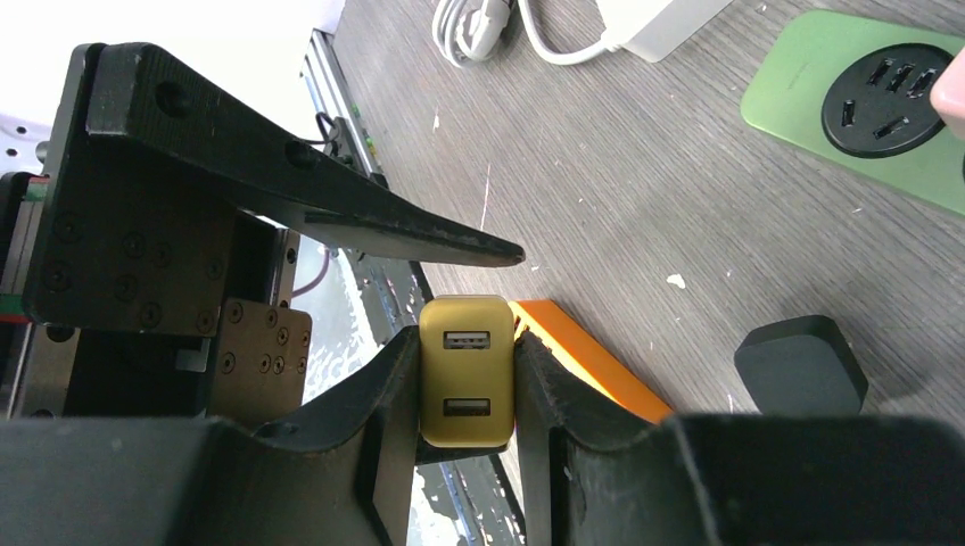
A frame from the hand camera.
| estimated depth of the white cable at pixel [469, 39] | 352 mm |
